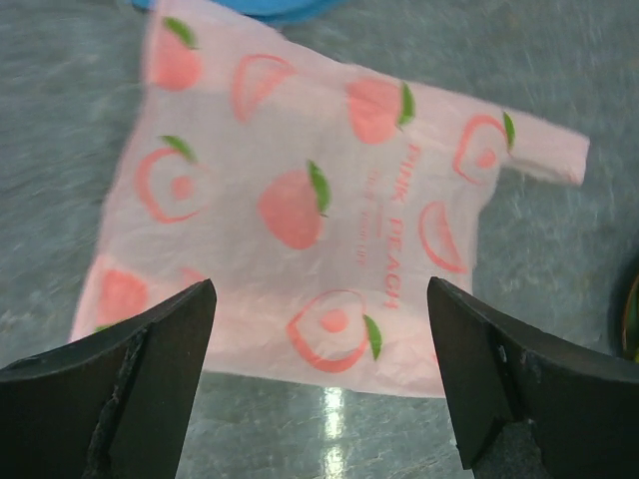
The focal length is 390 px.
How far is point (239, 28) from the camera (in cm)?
33.6
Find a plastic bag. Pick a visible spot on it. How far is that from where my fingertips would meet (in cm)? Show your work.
Where the fingertips would meet: pixel (320, 290), depth ≈ 14.9 cm
Plastic bag: pixel (310, 182), depth ≈ 35.8 cm
Ahead = object depth − fingertip depth = 35.8 − 14.9 = 20.9 cm
Right of the fingertips ≈ -1.2 cm
Down from the fingertips ≈ -7.2 cm
Total distance = √(ahead² + right² + down²) = √(20.9² + (-1.2)² + (-7.2)²) = 22.1 cm
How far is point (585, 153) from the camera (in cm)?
43.8
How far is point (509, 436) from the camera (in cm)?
8.5
